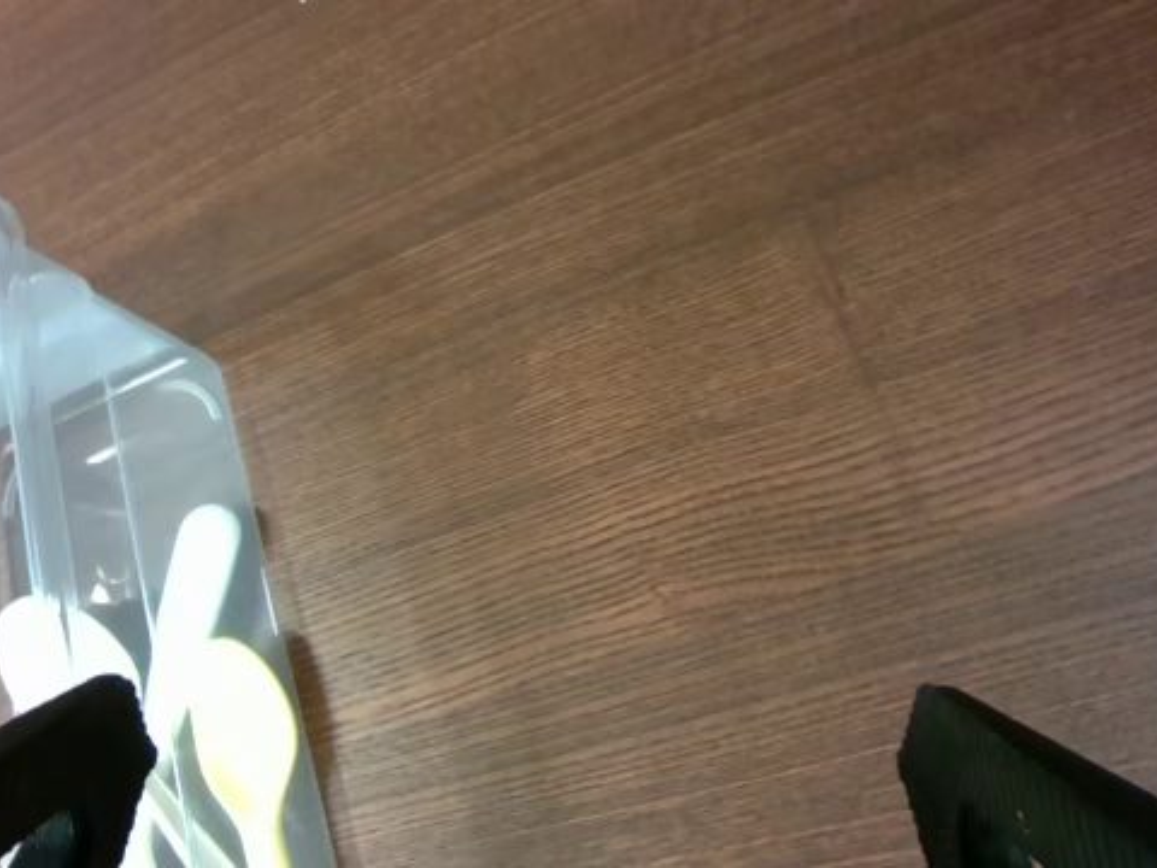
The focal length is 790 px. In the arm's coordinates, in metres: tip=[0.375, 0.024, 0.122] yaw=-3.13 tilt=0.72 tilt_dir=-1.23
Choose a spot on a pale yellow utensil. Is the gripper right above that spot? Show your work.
Pale yellow utensil: pixel (237, 707)
Where the gripper would land: (650, 667)
Offset right in the picture ≈ -0.122 m
Offset up in the picture ≈ -0.015 m
Picture right, in the arm's axes = (cos(yaw), sin(yaw)) = (cos(-3.13), sin(-3.13)) = (-1.000, -0.012)
Picture up, in the arm's axes = (-sin(yaw), cos(yaw)) = (0.012, -1.000)
Move = offset right * picture right + offset up * picture up = -0.122 * (-1.000, -0.012) + (-0.015) * (0.012, -1.000) = (0.122, 0.016) m
Target = tip + move = (0.375, 0.024) + (0.122, 0.016) = (0.497, 0.040) m
Distance to move = sqrt(0.122^2 + 0.016^2) = 0.123 m
Lined up (within 0.02 m)? 0.123 >= 0.02, so no
